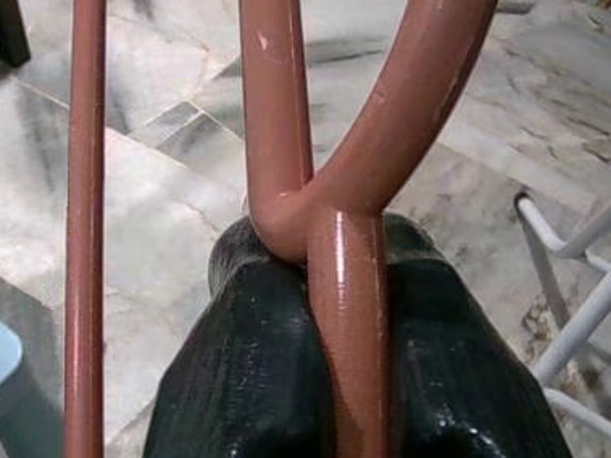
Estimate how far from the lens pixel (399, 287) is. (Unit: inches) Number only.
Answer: 2.8
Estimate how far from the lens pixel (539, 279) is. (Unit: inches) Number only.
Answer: 38.6
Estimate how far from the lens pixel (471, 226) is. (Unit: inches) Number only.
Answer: 40.6
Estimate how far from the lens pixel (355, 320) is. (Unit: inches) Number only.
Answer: 2.6
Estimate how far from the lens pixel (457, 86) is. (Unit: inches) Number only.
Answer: 2.5
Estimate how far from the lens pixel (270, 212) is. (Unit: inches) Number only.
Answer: 3.0
